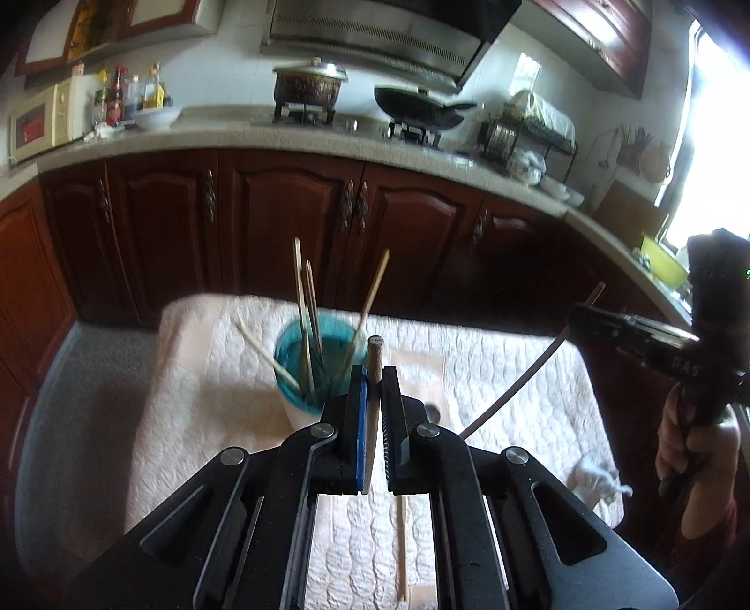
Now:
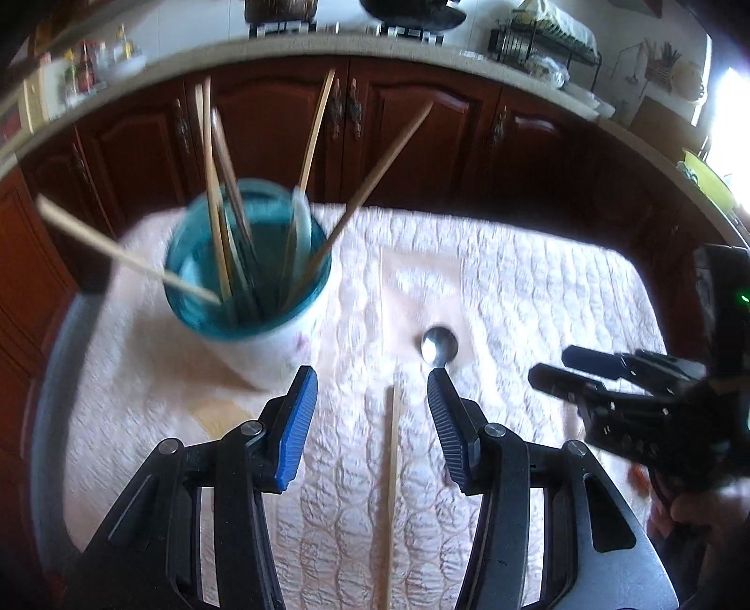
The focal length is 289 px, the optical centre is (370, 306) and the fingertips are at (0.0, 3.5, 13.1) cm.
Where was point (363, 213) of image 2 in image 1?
[378, 322]
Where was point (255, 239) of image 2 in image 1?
[323, 348]
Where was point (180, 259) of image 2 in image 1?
[283, 355]
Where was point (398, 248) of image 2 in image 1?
[402, 349]
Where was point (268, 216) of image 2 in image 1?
[330, 333]
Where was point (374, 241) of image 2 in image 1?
[387, 344]
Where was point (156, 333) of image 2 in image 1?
[223, 399]
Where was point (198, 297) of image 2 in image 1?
[290, 382]
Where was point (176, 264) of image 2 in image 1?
[281, 358]
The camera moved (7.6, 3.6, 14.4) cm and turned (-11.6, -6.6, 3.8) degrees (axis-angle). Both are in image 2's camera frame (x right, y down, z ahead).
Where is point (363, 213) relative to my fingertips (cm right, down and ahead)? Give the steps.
Match in image 1: (378, 322)
Lens distortion: small
Without the rotation = (378, 322) rotated by (11.6, 6.6, -3.8) degrees = (411, 261)
Shift in x = 411 − 363 = 48 px
Pixels from centre = 411 − 370 = 41 px
Depth = (focal length × move right − pixels from centre × move ahead) / shift = (289 × 7.6 − 41 × 14.4) / 48 = (2196.4 − 590.4) / 48 = 1606 / 48 = 33.5 cm
Right of the camera ≈ -0.8 cm
Down from the camera ≈ -11.2 cm
Offset = (right, down, depth) − fingertips = (-0.8, -11.2, 33.5) − (0.0, 3.5, 13.1) = (-0.8, -14.7, 20.4) cm
Would the fingertips close on that exact spot? no
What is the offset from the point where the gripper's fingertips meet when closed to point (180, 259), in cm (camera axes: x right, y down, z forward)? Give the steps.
Match in image 1: (283, 355)
Lens distortion: too large to triangulate
Depth by eye ≈ 17.5 cm
Right of the camera ≈ -13.8 cm
Down from the camera ≈ -3.4 cm
Offset = (right, down, depth) − fingertips = (-13.8, -3.4, 17.5) − (0.0, 3.5, 13.1) = (-13.8, -6.9, 4.4) cm
Would the fingertips close on that exact spot? no
